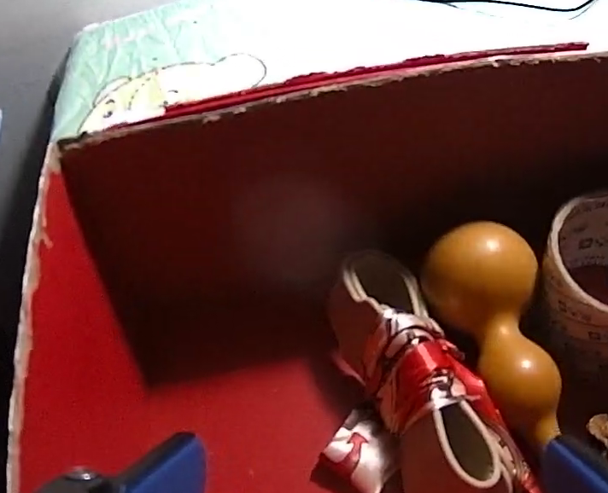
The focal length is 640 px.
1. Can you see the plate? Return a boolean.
false
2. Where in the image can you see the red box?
x=192, y=405
